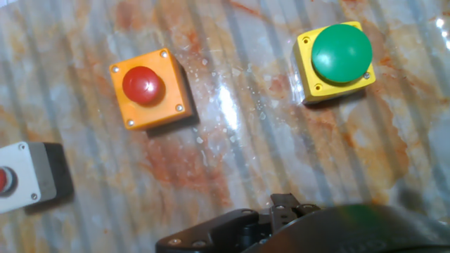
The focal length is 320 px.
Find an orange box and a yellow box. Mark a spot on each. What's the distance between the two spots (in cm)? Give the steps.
Orange box: pixel (145, 115), depth ≈ 35.9 cm
Yellow box: pixel (320, 90), depth ≈ 34.5 cm
Offset across the image ≈ 19.6 cm
Depth offset = 35.9 − 34.5 = 1.4 cm
Distance = √(offset across the image² + depth offset²) = √(19.6² + 1.4²) = 19.6 cm
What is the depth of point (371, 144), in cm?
40.1
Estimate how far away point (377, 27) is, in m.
0.41
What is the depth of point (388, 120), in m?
0.40
